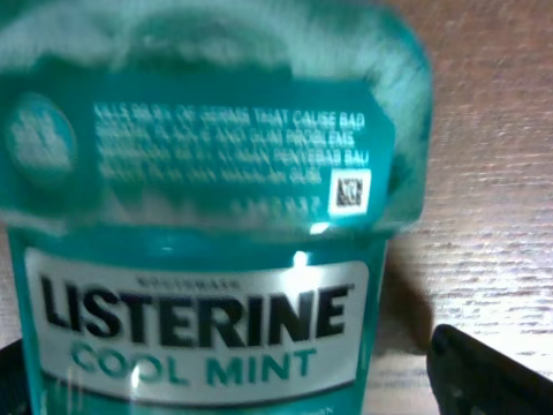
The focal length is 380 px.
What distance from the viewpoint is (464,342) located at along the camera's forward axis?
8.4cm

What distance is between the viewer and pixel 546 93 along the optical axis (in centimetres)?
8.8

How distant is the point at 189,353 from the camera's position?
60 millimetres

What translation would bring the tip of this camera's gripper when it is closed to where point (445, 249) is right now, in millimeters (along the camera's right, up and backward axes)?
(49, 24, -2)

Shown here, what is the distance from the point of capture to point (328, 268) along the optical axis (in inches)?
2.48

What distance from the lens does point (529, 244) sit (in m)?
0.10

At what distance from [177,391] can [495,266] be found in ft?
0.27

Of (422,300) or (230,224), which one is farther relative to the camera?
(422,300)

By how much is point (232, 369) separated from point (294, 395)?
0.01 m

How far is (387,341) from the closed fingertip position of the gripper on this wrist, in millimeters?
38

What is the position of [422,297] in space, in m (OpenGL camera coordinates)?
(0.038, -0.023, -0.100)

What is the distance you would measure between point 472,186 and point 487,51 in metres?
0.03

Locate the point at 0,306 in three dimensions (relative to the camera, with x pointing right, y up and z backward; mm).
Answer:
(-76, -27, -96)

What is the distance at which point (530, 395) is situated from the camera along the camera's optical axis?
0.07m

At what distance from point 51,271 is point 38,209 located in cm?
1.0

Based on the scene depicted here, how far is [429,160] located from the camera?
0.09 meters

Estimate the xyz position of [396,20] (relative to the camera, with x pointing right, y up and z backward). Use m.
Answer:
(0.025, 0.040, -0.081)

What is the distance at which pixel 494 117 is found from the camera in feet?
0.29

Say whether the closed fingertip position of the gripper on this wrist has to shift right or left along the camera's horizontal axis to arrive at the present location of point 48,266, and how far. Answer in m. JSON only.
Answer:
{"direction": "left", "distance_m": 0.029}

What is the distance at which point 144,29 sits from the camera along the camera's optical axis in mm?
53

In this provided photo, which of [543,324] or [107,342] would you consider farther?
[543,324]

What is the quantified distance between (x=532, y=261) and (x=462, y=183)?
0.03 meters

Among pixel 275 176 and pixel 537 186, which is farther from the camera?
pixel 537 186
